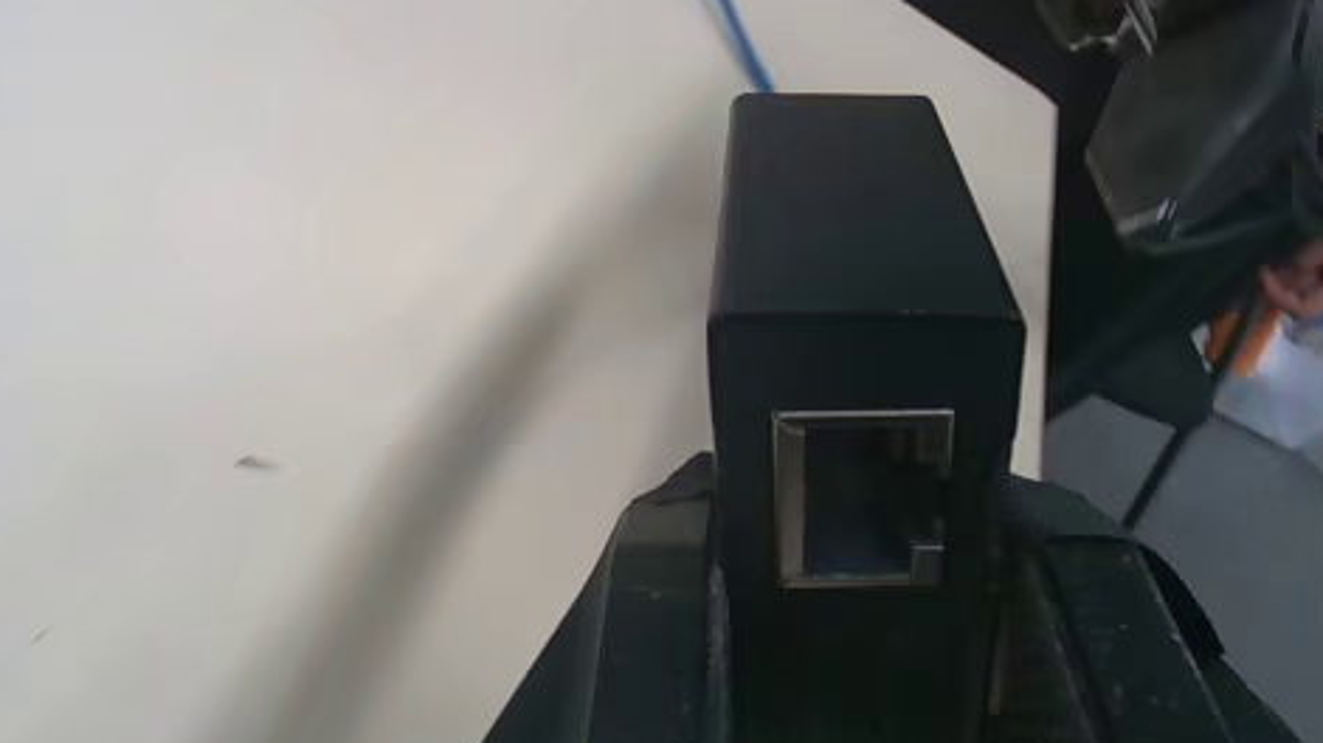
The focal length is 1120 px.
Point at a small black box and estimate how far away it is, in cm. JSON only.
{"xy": [868, 336], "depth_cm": 7.3}
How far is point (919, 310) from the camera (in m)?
0.072
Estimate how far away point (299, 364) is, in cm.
21.6
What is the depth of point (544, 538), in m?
0.216
